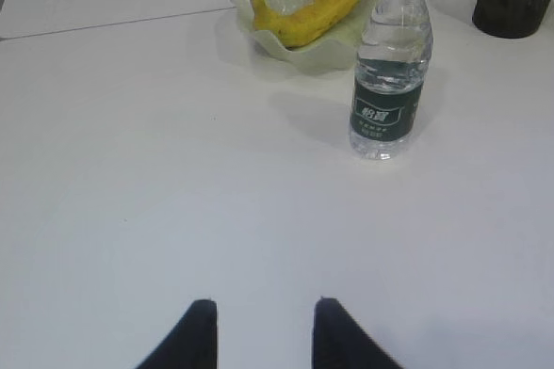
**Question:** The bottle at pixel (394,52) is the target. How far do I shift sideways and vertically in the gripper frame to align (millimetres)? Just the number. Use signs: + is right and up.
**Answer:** (104, 61)

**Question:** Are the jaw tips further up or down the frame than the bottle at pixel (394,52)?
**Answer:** down

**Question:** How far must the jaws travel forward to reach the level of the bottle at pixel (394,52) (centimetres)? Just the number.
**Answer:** 28.9

